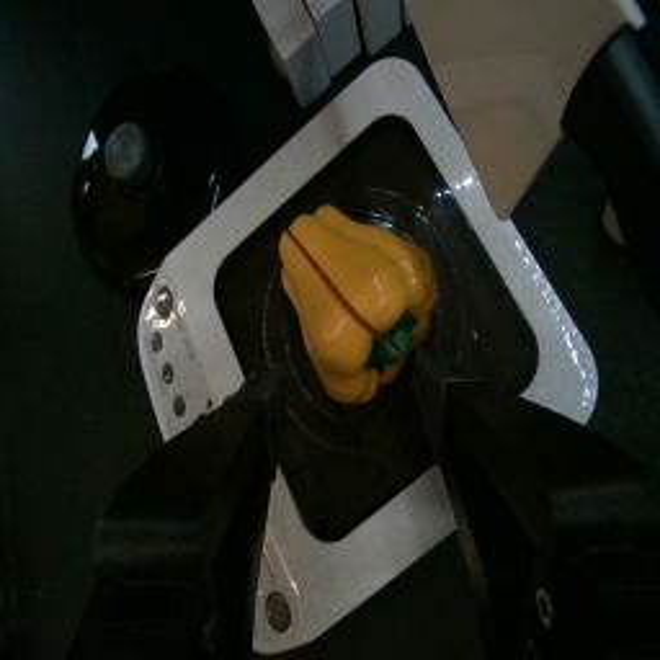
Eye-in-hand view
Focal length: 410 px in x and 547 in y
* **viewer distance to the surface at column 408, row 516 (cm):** 17
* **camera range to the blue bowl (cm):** Not in the image.
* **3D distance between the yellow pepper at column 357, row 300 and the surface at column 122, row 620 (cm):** 11
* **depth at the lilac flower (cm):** Not in frame.
